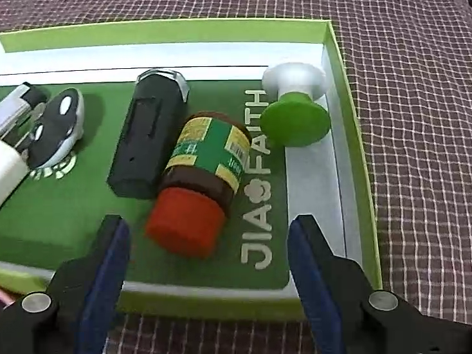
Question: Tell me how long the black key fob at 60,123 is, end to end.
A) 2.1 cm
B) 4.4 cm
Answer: B

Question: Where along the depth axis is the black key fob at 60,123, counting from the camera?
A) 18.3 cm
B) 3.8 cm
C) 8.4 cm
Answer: A

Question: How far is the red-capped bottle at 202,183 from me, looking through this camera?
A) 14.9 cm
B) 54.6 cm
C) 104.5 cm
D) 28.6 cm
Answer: A

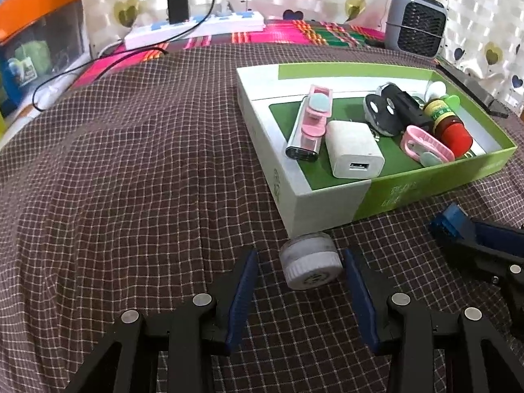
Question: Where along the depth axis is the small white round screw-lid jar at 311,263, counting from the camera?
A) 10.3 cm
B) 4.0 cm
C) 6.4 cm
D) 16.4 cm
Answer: A

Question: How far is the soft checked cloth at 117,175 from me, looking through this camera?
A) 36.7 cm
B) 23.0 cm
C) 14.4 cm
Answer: C

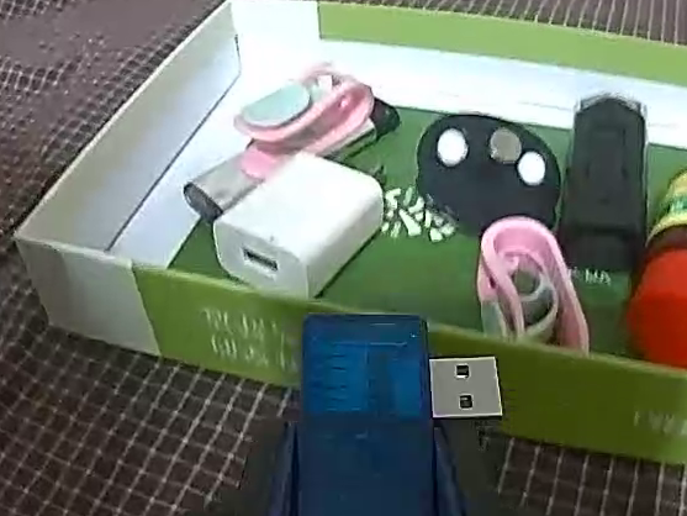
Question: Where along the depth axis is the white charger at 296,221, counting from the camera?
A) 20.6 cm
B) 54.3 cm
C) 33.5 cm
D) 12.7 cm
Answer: A

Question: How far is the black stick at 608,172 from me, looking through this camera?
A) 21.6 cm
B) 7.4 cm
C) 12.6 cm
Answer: A

